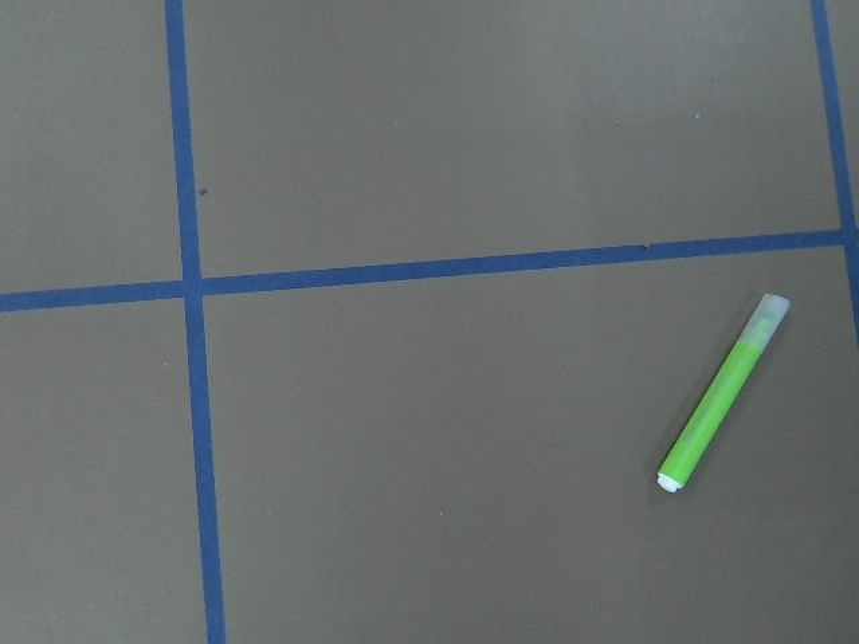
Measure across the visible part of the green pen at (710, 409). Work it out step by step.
Physical span ≈ 13.4 cm
Opposite edges: (665, 488), (777, 296)
Span in pixels = sqrt((777 - 665)^2 + (488 - 296)^2) = 222 px
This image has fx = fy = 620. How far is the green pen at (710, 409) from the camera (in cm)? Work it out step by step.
Depth = focal length * physical span / span in pixels = 620 * 13.4 / 222 = 37.4 cm
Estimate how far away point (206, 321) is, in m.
0.358
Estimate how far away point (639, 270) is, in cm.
38.0
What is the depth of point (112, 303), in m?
0.355
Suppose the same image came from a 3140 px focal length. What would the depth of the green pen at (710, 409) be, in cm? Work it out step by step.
Depth = focal length * physical span / span in pixels = 3140 * 13.4 / 222 = 189.5 cm
